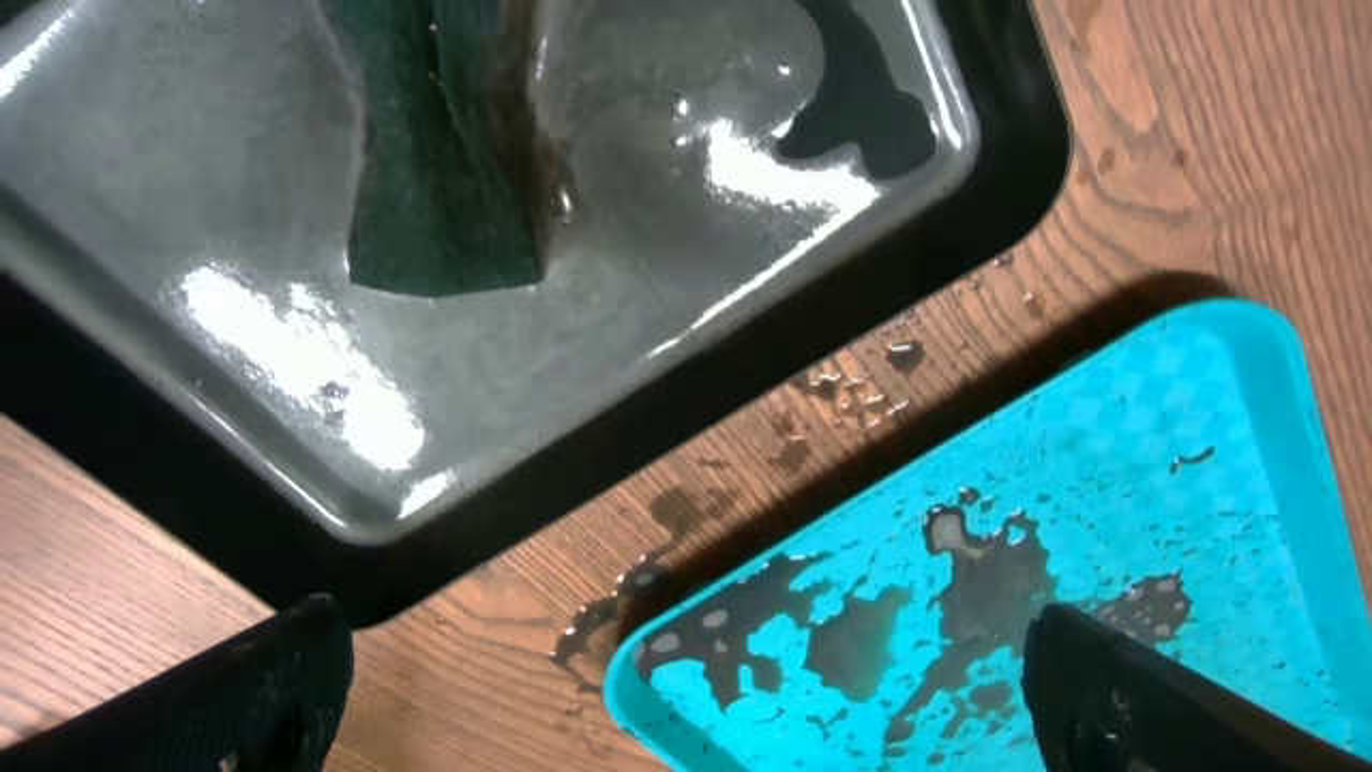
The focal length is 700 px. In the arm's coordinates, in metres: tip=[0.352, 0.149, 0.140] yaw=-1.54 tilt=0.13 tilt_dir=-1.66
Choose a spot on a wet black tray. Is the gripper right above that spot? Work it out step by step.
Wet black tray: pixel (569, 301)
Spot straight below the gripper: (627, 292)
Offset right in the picture ≈ -0.018 m
Offset up in the picture ≈ -0.001 m
Picture right, in the arm's axes = (cos(yaw), sin(yaw)) = (cos(-1.54), sin(-1.54)) = (0.031, -1.000)
Picture up, in the arm's axes = (-sin(yaw), cos(yaw)) = (1.000, 0.031)
Move = offset right × picture right + offset up × picture up = -0.018 × (0.031, -1.000) + (-0.001) × (1.000, 0.031) = (-0.002, 0.018) m
Goal = tip + move = (0.352, 0.149) + (-0.002, 0.018) = (0.350, 0.167) m
Length of the move = √((-0.002)² + 0.018²) = 0.018 m
Lined up (within 0.02 m)? 0.018 < 0.02, so yes
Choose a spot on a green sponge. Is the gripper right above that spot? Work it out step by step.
Green sponge: pixel (440, 183)
Spot straight below the gripper: (627, 292)
Offset right in the picture ≈ -0.046 m
Offset up in the picture ≈ 0.040 m
Picture right, in the arm's axes = (cos(yaw), sin(yaw)) = (cos(-1.54), sin(-1.54)) = (0.031, -1.000)
Picture up, in the arm's axes = (-sin(yaw), cos(yaw)) = (1.000, 0.031)
Move = offset right × picture right + offset up × picture up = -0.046 × (0.031, -1.000) + 0.040 × (1.000, 0.031) = (0.039, 0.047) m
Goal = tip + move = (0.352, 0.149) + (0.039, 0.047) = (0.391, 0.196) m
Length of the move = √(0.039² + 0.047²) = 0.061 m
Lined up (within 0.02 m)? 0.061 ≥ 0.02, so no
